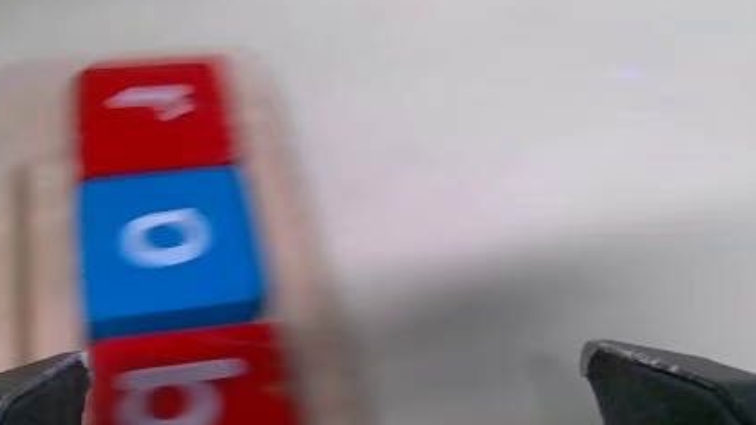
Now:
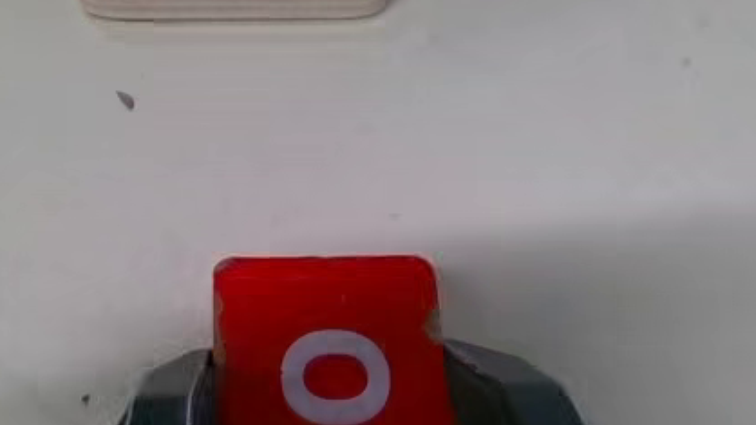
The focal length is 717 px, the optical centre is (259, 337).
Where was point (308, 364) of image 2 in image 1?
moved
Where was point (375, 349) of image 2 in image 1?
moved
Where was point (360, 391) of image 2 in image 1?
moved
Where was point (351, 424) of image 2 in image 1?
moved
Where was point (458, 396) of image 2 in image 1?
on the gripper
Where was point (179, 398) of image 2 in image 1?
on the gripper
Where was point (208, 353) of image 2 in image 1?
on the gripper
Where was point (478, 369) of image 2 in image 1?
on the gripper
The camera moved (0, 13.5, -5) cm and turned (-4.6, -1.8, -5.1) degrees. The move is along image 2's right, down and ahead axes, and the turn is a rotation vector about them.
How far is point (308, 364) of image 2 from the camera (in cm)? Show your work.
In image 1: it moved, so can't triangulate
Depth by eye ~ 9.4 cm
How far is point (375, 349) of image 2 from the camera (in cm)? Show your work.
In image 1: it moved, so can't triangulate
Depth by eye ~ 9.4 cm
